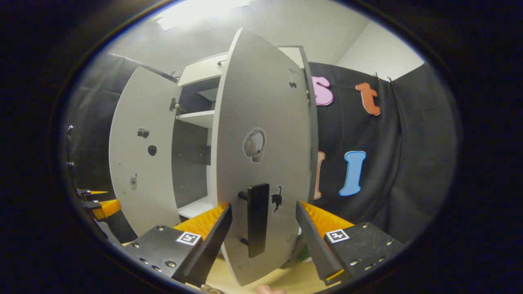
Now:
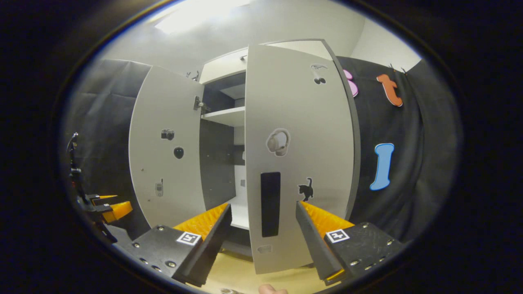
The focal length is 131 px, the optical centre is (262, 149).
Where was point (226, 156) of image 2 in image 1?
[198, 156]
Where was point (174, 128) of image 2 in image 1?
[150, 127]
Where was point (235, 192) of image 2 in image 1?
[207, 191]
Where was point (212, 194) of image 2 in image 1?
[183, 191]
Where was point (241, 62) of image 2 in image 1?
[217, 67]
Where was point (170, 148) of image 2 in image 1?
[145, 145]
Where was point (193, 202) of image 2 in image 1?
[164, 197]
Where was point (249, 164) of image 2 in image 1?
moved
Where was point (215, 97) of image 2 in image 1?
[192, 99]
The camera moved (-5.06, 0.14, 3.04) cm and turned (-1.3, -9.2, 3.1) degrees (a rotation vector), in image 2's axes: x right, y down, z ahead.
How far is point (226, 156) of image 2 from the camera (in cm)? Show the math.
Match in image 1: (198, 156)
Lens distortion: too large to triangulate
Depth ≈ 67.9 cm
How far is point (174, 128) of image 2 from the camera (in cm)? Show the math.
Match in image 1: (150, 127)
Lens distortion: too large to triangulate
Depth ≈ 34.8 cm
